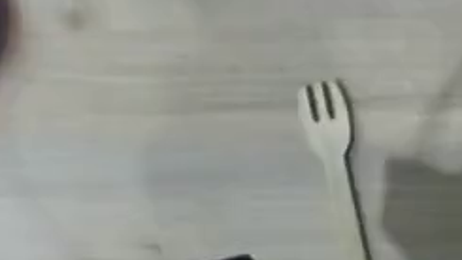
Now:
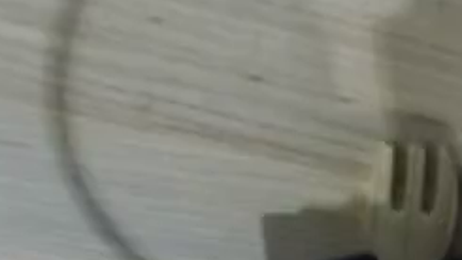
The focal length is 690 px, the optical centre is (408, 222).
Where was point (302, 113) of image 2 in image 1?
[261, 83]
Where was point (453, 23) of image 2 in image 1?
[318, 14]
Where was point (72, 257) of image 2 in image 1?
[169, 196]
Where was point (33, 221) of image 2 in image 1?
[148, 179]
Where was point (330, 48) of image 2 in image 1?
[265, 45]
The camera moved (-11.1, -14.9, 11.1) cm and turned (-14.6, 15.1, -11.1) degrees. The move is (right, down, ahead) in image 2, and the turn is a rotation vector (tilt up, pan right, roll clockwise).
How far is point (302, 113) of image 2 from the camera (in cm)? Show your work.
Match in image 1: (261, 83)
Lens distortion: small
Without the rotation = (261, 83) rotated by (14.6, -15.1, 11.1) degrees = (84, -192)
Shift in y = -192 - 113 = -305 px
Pixels from centre = -192 - 222 = -414 px
Depth = (focal length · move down - pixels from centre · move ahead) / shift = (690 · (-14.9) - (-414) · 11.1) / (-305) = (-10281 - (-4595.4)) / (-305) = -5685.6 / (-305) = 18.6 cm
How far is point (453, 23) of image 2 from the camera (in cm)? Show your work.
Match in image 1: (318, 14)
Lens distortion: small
Without the rotation = (318, 14) rotated by (14.6, -15.1, 11.1) degrees = (168, -259)
Shift in x = 168 - 453 = -285 px
Pixels from centre = 168 - 408 = -240 px
Depth = (focal length · move right - pixels from centre · move ahead) / shift = (690 · (-11.1) - (-240) · 11.1) / (-285) = (-7659 - (-2664)) / (-285) = -4995 / (-285) = 17.5 cm
